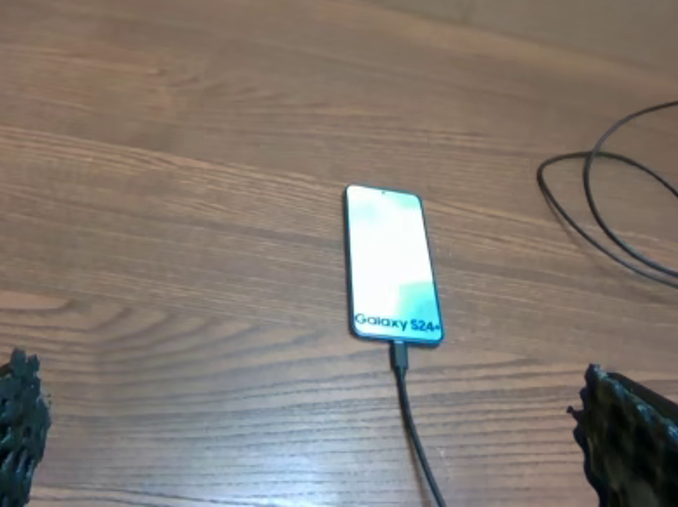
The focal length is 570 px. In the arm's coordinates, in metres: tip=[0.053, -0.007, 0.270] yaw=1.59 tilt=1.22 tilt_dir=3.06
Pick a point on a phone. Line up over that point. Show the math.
Phone: at (391, 277)
Where the gripper would land: below the picture
Offset right in the picture ≈ 0.140 m
Offset up in the picture ≈ 0.231 m
Picture right, in the arm's axes = (cos(yaw), sin(yaw)) = (cos(1.59), sin(1.59)) = (-0.019, 1.000)
Picture up, in the arm's axes = (-sin(yaw), cos(yaw)) = (-1.000, -0.019)
Move = offset right * picture right + offset up * picture up = 0.140 * (-0.019, 1.000) + 0.231 * (-1.000, -0.019) = (-0.234, 0.136) m
New position = tip + move = (0.053, -0.007) + (-0.234, 0.136) = (-0.181, 0.129) m
Length of the move = sqrt((-0.234)^2 + 0.136^2) = 0.271 m
Lined up before moving (within 0.02 m)? 0.271 >= 0.02, so no
